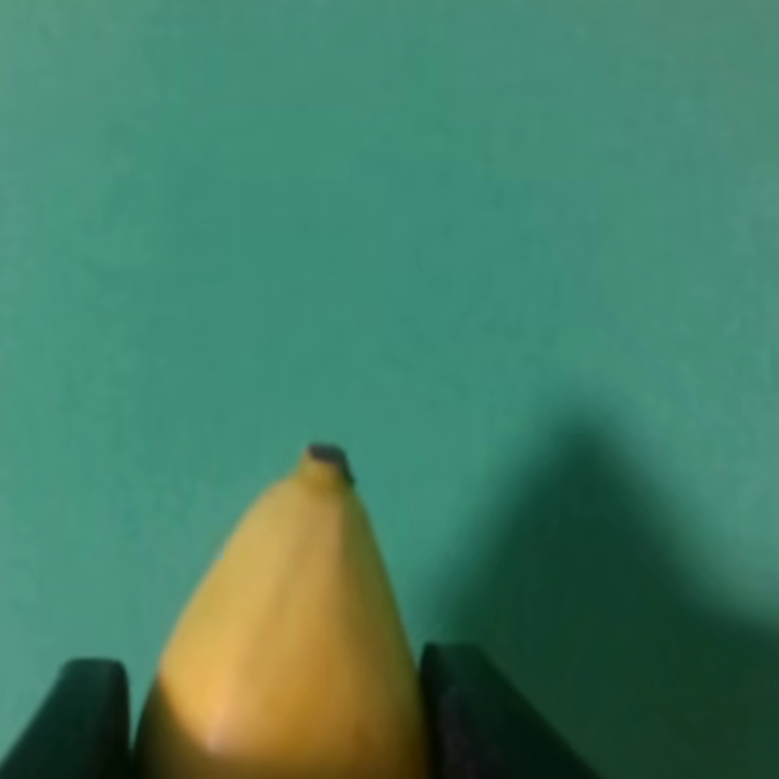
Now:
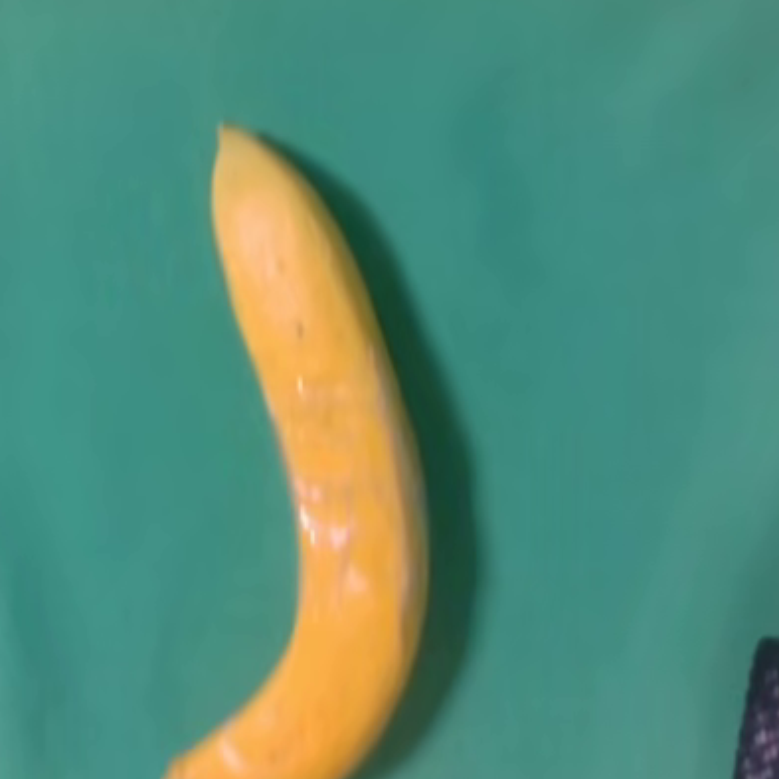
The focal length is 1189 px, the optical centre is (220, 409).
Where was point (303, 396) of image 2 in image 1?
out of view
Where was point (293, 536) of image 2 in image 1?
out of view
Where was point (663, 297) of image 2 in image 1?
out of view
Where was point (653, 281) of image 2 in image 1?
out of view
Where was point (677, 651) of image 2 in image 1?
out of view
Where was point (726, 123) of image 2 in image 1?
out of view
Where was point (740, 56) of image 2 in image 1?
out of view
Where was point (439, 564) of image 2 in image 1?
out of view
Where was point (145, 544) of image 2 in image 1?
out of view
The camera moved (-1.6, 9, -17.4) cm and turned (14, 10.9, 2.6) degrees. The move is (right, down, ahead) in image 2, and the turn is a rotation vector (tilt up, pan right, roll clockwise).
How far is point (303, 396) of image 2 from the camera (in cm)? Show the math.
Same point in image 1: out of view, so can't triangulate
Estimated depth: about 28.7 cm
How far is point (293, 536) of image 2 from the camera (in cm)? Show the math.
Same point in image 1: out of view, so can't triangulate
Estimated depth: about 32.5 cm
